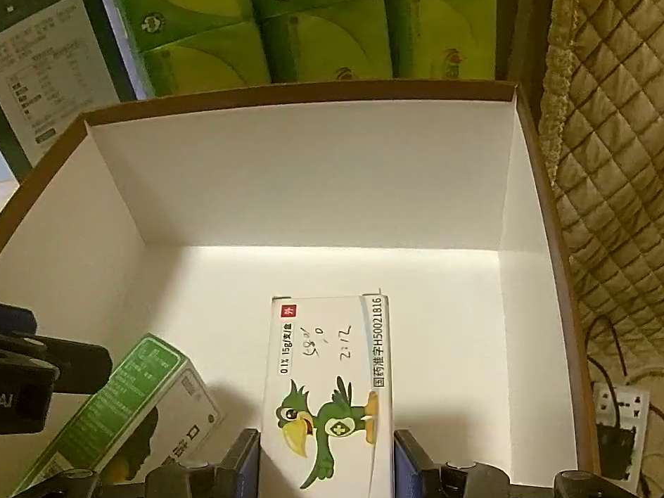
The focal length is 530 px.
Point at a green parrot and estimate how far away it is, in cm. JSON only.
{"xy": [336, 420], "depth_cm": 13.8}
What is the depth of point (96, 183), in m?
0.296
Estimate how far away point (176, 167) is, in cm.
29.8
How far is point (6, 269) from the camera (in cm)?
22.6
